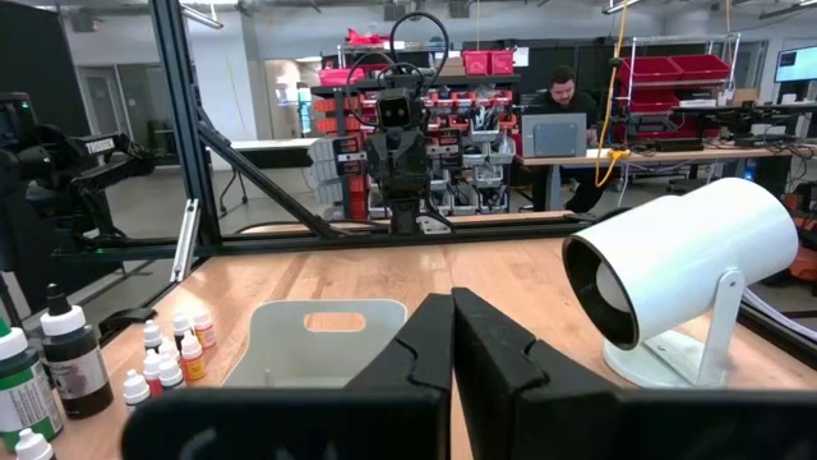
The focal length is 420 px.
Which way should the bottle located at (72,352) slide to reach the farther side edge of the photo, right or left?
Answer:
right
To find the bottle located at (72,352) in a copy of this photo flipped top-to-bottom, should you look on the left or right?
Answer:
left
Pushing it toward the image centre, which direction does the white cap located at (32,440) go: right or left?
Answer:
right
Would a small pan to the right move the white cap located at (32,440) closer to the edge of the picture?
Answer:
yes
